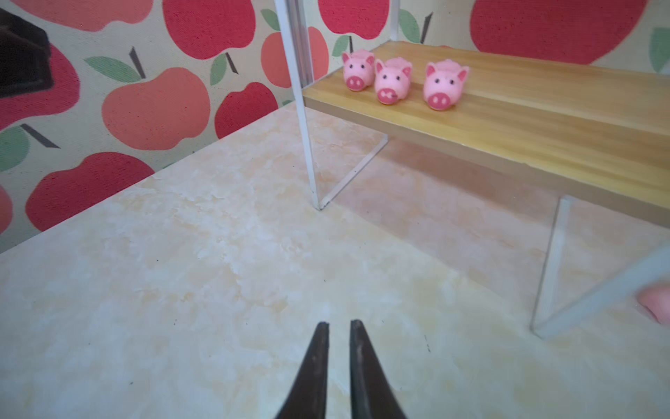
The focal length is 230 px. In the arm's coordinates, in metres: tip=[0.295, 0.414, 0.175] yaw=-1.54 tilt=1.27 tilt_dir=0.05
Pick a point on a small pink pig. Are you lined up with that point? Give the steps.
Small pink pig: pixel (445, 74)
Spot straight below the gripper: (348, 401)
Error right in the picture ≈ 0.091 m
Error up in the picture ≈ 0.166 m
Picture right, in the arm's axes = (cos(yaw), sin(yaw)) = (cos(-1.54), sin(-1.54)) = (0.031, -1.000)
Picture up, in the arm's axes = (-sin(yaw), cos(yaw)) = (1.000, 0.031)
Move = error right · picture right + error up · picture up = 0.091 · (0.031, -1.000) + 0.166 · (1.000, 0.031) = (0.169, -0.086) m
New position = tip + move = (0.295, 0.414) + (0.169, -0.086) = (0.464, 0.328) m
Distance to move = √(0.169² + (-0.086)²) = 0.190 m
Lined up (within 0.02 m)? 0.190 ≥ 0.02, so no
